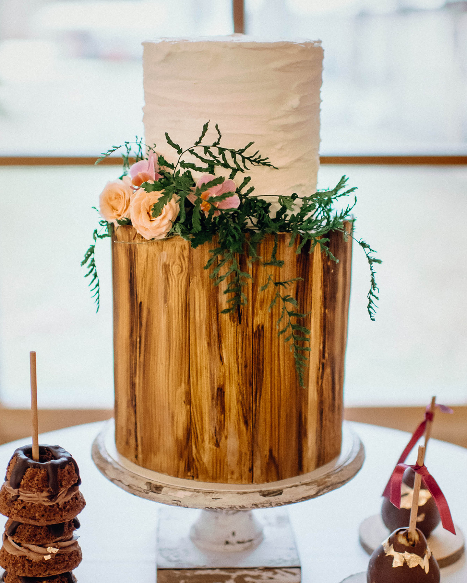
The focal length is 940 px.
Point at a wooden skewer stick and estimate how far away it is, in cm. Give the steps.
Position in the image: (34, 407)
Edge pixels: (32, 351), (36, 460)
Size in the image = √((36 - 32)² + (460 - 351)²) = 109 px
Actual size ≈ 8.7 cm
Distance from the camera = focal length × actual size / size in the image = 940 × 8.7 / 109 = 75.0 cm
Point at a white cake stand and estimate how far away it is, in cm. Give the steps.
Position in the image: (224, 515)
Edge pixels: (96, 466), (346, 482)
Size in the image = √((346 - 96)² + (482 - 466)²) = 251 px
Actual size ≈ 22.7 cm
Distance from the camera = focal length × actual size / size in the image = 940 × 22.7 / 251 = 85.0 cm
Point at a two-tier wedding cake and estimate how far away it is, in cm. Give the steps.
Position in the image: (178, 308)
Edge pixels: (224, 479), (238, 38)
Size in the image = √((238 - 224)² + (479 - 38)²) = 441 px
Actual size ≈ 37.5 cm
Distance from the camera = focal length × actual size / size in the image = 940 × 37.5 / 441 = 79.9 cm
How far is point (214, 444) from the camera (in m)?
0.805
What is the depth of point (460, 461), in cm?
104.4
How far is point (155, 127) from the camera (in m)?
0.808
